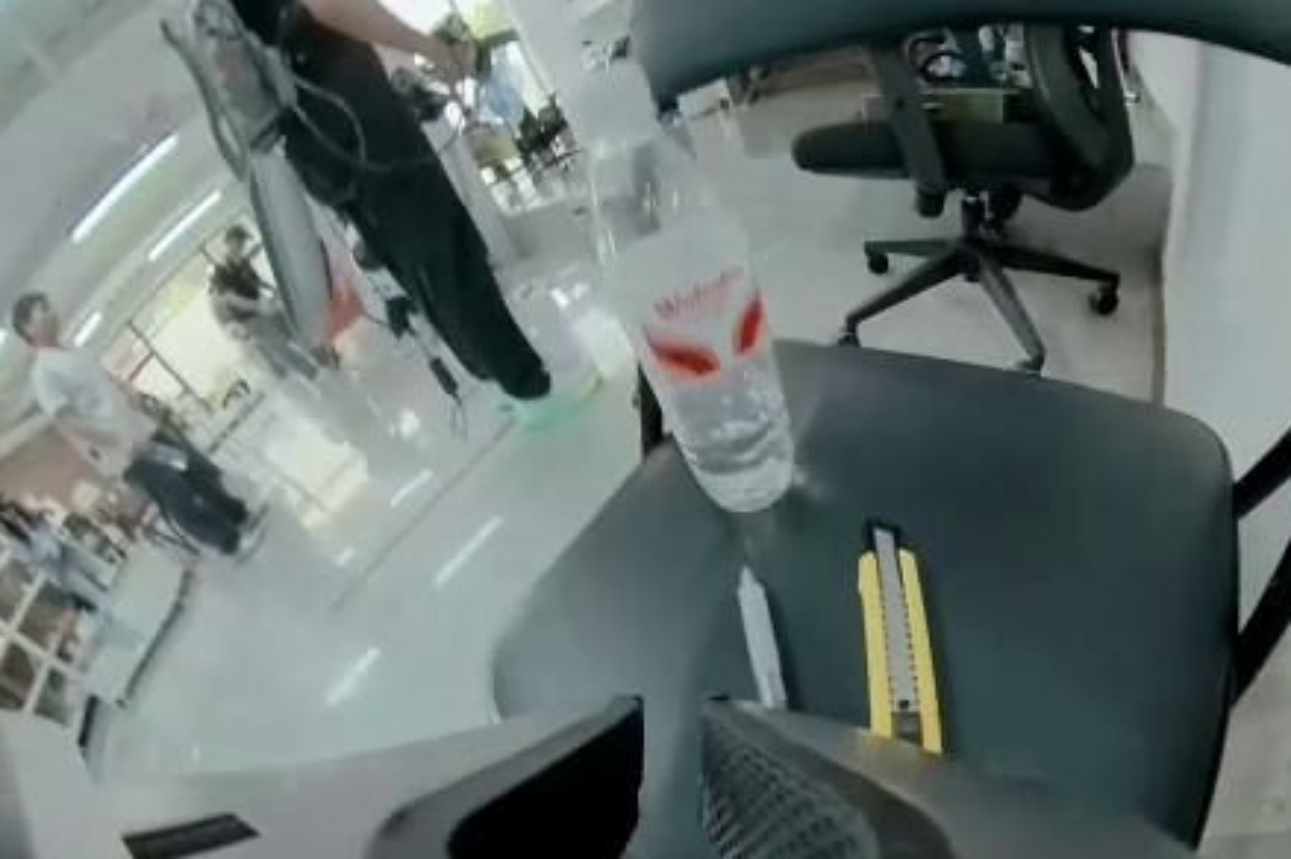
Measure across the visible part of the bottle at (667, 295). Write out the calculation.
True size: about 5.8 cm
Opposite edges: (620, 318), (747, 257)
Apparent size = sqrt((747 - 620)^2 + (318 - 257)^2) = 141 px
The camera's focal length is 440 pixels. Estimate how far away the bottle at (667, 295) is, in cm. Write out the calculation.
Distance = focal length * true size / apparent size = 440 * 5.8 / 141 = 18.1 cm
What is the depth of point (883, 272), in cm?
113.8
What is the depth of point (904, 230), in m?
1.195
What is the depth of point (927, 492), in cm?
23.2
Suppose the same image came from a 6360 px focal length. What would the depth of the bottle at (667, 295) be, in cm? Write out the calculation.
Distance = focal length * true size / apparent size = 6360 * 5.8 / 141 = 261.6 cm
